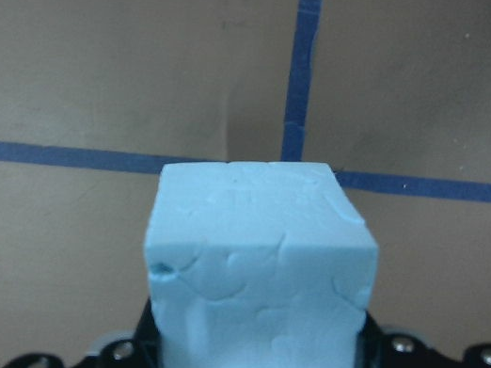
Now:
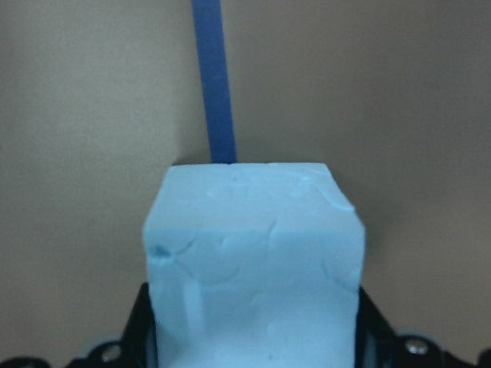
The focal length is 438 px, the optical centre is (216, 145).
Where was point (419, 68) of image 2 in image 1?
out of view
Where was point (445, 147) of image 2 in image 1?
out of view
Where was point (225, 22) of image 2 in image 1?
out of view
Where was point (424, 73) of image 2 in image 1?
out of view
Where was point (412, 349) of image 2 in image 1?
on the gripper
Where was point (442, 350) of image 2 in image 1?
on the gripper
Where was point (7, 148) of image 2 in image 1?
out of view
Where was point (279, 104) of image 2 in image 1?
out of view
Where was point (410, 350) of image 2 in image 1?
on the gripper
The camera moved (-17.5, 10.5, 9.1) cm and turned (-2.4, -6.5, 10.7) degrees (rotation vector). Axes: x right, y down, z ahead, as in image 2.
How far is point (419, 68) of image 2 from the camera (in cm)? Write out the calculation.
Match in image 1: out of view, so can't triangulate
Depth ≈ 15.4 cm
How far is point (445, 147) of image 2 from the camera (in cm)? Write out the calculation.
Match in image 1: out of view, so can't triangulate
Depth ≈ 16.2 cm
